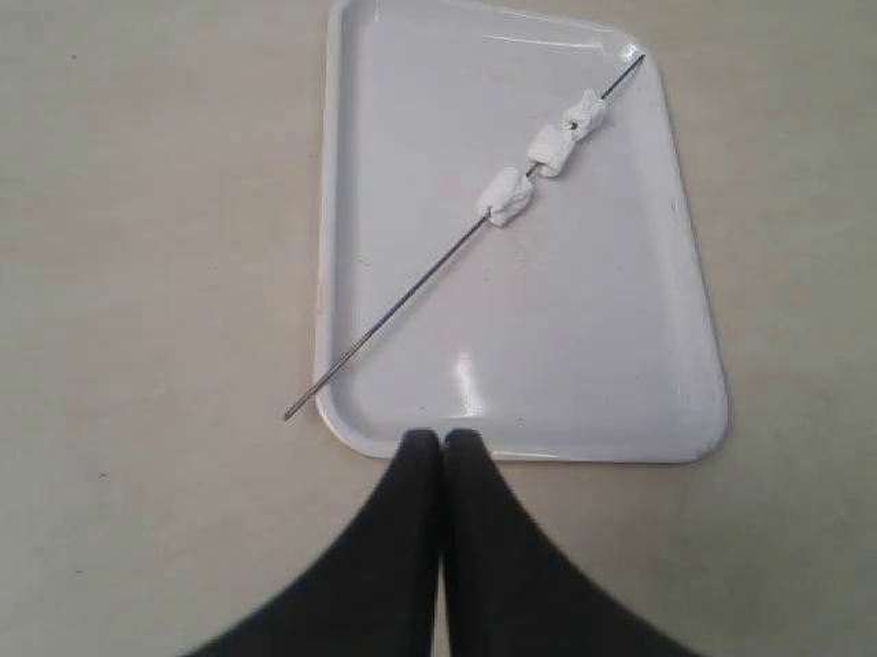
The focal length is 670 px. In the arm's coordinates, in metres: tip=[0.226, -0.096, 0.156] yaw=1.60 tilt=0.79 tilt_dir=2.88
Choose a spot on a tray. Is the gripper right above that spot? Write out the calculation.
Tray: pixel (576, 356)
Spot straight below the gripper: (326, 531)
Error right in the image ~ 0.116 m
Error up in the image ~ 0.083 m
Image right, in the arm's axes = (cos(yaw), sin(yaw)) = (cos(1.60), sin(1.60)) = (-0.029, 1.000)
Image up, in the arm's axes = (-sin(yaw), cos(yaw)) = (-1.000, -0.029)
Move = error right * image right + error up * image up = 0.116 * (-0.029, 1.000) + 0.083 * (-1.000, -0.029) = (-0.086, 0.114) m
New position = tip + move = (0.226, -0.096) + (-0.086, 0.114) = (0.140, 0.018) m
Length of the move = sqrt((-0.086)**2 + 0.114**2) = 0.143 m
Lined up (within 0.02 m)? 0.143 >= 0.02, so no
